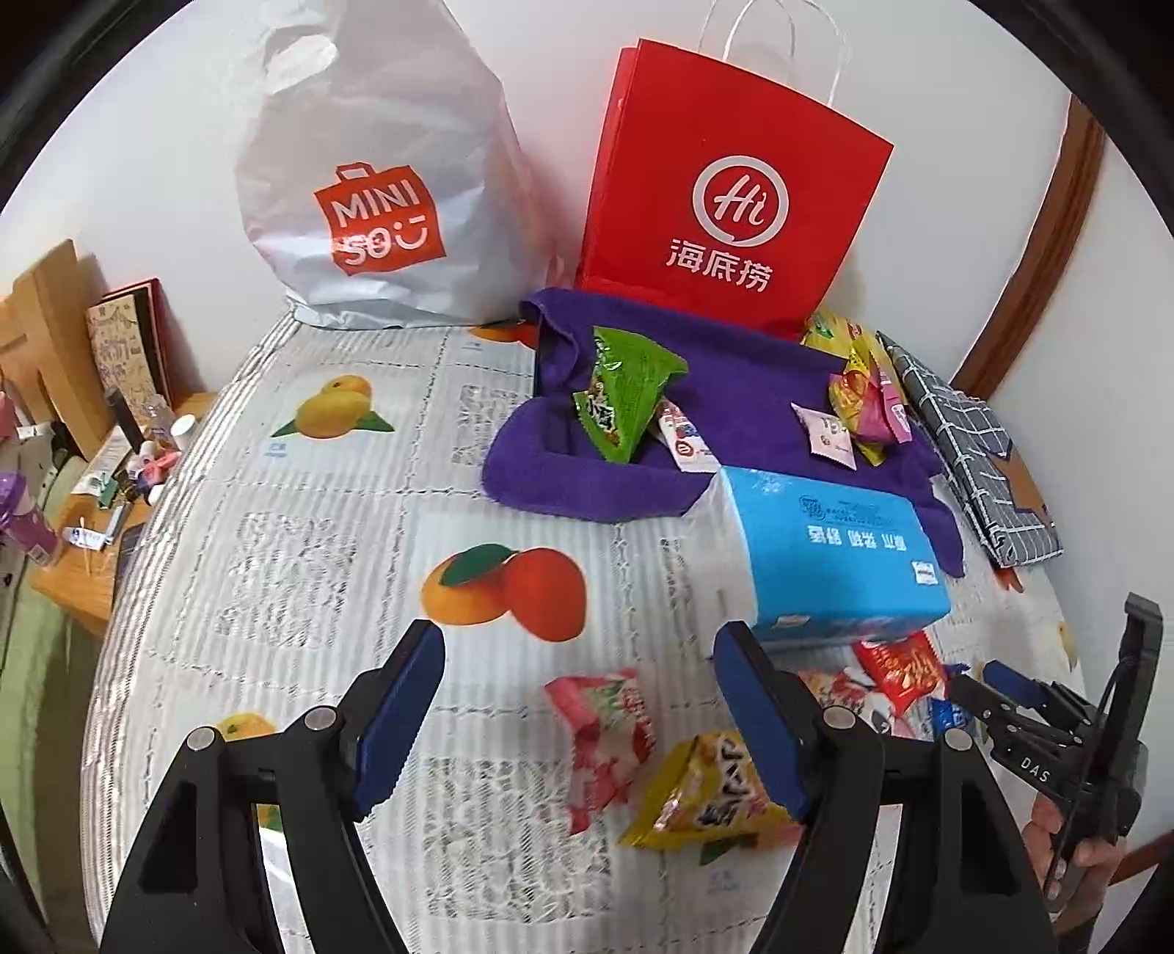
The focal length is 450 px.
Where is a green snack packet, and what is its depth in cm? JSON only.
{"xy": [633, 369], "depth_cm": 25.8}
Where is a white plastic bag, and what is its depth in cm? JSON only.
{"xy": [385, 190], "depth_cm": 23.5}
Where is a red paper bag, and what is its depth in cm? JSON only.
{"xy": [731, 190], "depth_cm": 28.0}
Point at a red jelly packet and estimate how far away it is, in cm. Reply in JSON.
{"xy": [605, 710], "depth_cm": 15.3}
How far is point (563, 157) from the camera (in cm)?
34.4
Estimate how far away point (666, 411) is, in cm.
28.9
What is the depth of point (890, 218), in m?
0.37
